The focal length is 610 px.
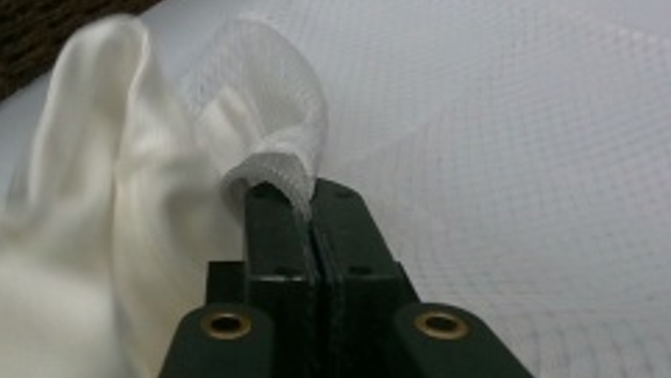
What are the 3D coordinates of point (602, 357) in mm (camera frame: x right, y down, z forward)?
(81, 52, 201)

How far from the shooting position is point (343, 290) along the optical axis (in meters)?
0.078

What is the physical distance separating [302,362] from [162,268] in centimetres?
7.8

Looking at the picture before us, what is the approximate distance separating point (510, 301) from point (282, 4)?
0.220 metres

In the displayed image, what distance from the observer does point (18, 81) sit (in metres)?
0.290

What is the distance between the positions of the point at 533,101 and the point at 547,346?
0.418 feet

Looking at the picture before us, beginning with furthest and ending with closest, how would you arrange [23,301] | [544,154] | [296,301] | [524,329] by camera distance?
[544,154] > [524,329] > [23,301] > [296,301]

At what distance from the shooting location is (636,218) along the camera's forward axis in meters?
0.242

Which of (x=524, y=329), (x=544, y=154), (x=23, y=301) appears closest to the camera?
(x=23, y=301)

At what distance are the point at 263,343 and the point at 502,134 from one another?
22.5 centimetres

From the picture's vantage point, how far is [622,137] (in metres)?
0.274

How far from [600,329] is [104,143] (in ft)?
0.544

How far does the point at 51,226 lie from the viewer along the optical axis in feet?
0.527

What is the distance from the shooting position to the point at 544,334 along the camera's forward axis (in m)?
0.206

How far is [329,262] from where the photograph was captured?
0.084 m

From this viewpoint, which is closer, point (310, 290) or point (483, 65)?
point (310, 290)

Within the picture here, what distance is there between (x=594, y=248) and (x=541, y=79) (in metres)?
0.102

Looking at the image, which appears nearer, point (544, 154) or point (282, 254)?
point (282, 254)

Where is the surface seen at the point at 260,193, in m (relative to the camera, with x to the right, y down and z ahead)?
(-0.014, 0.001, 0.111)

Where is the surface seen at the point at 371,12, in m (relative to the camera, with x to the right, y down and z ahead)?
(0.019, -0.099, 0.345)

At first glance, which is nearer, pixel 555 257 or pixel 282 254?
pixel 282 254

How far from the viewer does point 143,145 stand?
15.7 cm

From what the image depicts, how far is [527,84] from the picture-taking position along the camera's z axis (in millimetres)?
299
